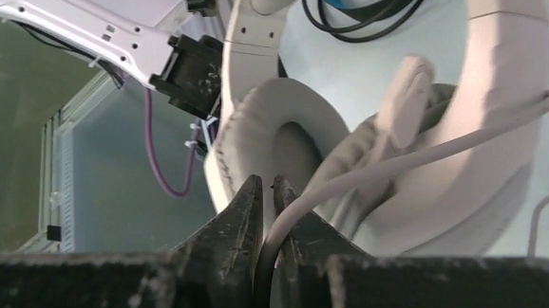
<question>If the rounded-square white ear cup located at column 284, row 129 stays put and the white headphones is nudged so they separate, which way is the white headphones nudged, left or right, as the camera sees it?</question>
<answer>right</answer>
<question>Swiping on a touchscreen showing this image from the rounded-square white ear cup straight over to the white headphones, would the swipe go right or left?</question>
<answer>right</answer>
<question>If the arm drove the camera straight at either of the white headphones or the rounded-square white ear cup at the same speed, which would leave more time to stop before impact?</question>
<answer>the rounded-square white ear cup</answer>
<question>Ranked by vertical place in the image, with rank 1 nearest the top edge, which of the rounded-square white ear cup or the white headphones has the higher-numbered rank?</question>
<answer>the white headphones</answer>
